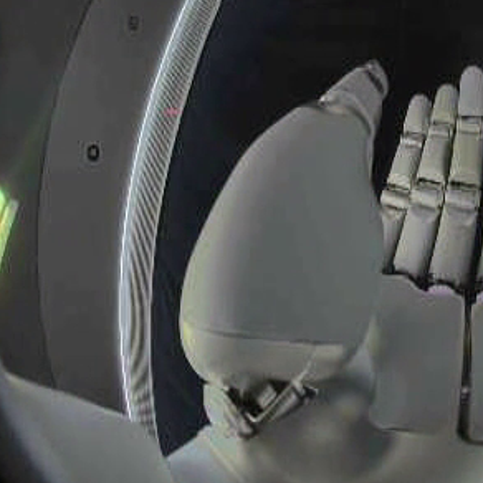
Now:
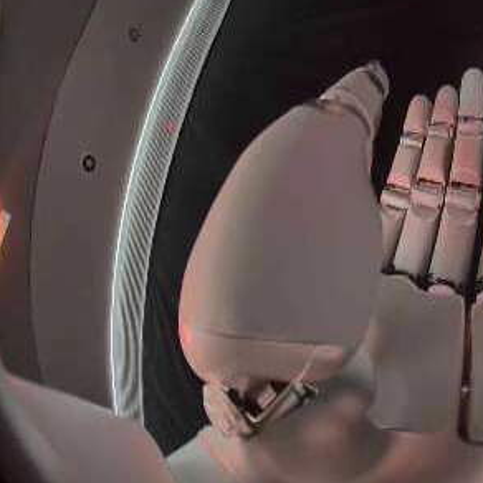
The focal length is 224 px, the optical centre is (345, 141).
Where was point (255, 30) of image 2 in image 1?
[254, 11]
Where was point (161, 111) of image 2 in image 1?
[162, 97]
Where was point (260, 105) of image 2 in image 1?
[261, 83]
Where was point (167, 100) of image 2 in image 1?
[168, 85]
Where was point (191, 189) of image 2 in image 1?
[194, 171]
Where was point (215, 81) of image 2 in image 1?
[216, 64]
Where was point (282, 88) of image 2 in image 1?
[282, 66]
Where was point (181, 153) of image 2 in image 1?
[183, 136]
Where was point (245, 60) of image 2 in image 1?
[245, 41]
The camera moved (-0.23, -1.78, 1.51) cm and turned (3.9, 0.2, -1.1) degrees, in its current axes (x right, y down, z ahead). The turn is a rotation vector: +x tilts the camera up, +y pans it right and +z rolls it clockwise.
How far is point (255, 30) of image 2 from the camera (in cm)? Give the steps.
Match in image 1: (254, 11)
Lens distortion: too large to triangulate
Estimated depth ≈ 106.0 cm
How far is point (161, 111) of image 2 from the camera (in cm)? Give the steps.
Match in image 1: (162, 97)
Lens distortion: too large to triangulate
Estimated depth ≈ 103.3 cm
